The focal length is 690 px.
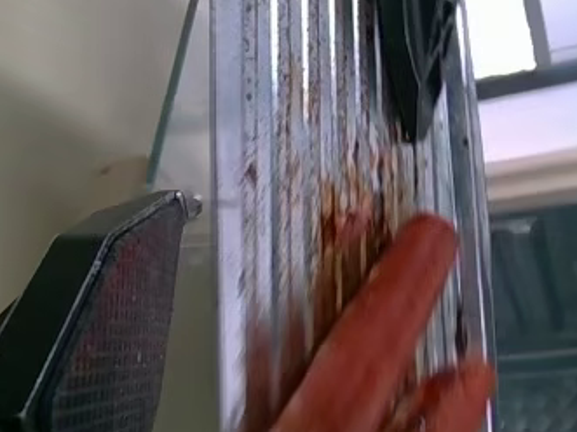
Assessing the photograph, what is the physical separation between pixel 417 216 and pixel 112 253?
0.312ft

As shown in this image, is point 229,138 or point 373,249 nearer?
point 229,138

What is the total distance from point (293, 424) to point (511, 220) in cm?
27.3

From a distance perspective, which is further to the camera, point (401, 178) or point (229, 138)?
point (401, 178)

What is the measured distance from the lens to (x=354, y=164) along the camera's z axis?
0.481 feet

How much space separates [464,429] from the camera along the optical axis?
0.445 feet

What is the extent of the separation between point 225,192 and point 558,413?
366mm

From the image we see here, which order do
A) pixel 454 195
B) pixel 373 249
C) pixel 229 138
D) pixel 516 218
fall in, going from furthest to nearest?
pixel 516 218 → pixel 454 195 → pixel 373 249 → pixel 229 138

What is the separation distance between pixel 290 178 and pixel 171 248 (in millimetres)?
28

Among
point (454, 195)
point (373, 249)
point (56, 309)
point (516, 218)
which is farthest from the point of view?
point (516, 218)

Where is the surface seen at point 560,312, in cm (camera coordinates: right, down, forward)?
(15.3, 5.4, 38.5)

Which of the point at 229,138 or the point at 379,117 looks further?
the point at 379,117

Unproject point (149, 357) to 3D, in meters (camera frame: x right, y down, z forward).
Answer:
(-0.017, 0.017, 0.085)

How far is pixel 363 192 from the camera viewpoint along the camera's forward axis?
0.148 meters

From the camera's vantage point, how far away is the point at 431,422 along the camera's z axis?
0.128 m

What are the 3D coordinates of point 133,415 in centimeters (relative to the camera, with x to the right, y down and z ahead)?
(-1.7, 2.2, 7.8)

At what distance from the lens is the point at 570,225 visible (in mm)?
341

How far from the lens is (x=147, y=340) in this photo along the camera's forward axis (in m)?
0.084

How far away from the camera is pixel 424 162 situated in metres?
0.182

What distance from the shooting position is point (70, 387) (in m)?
0.064

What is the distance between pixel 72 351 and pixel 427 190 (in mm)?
129

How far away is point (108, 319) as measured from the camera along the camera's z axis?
0.236 feet

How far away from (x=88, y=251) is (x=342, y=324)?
58 millimetres
